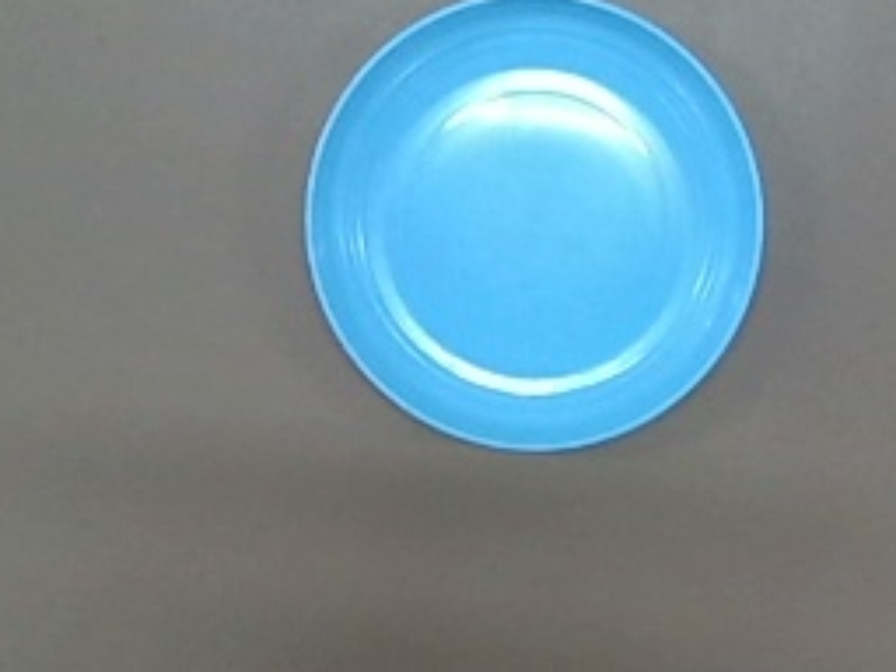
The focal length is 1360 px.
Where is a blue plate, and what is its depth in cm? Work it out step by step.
Location: (533, 218)
Opposite edges: (371, 58), (696, 382)
Size in the image = √((696 - 371)² + (382 - 58)²) = 459 px
Actual size ≈ 19.8 cm
Distance = focal length · actual size / size in the image = 1360 · 19.8 / 459 = 58.7 cm
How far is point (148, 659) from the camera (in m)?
0.647
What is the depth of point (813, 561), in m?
0.644
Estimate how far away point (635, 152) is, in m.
0.597
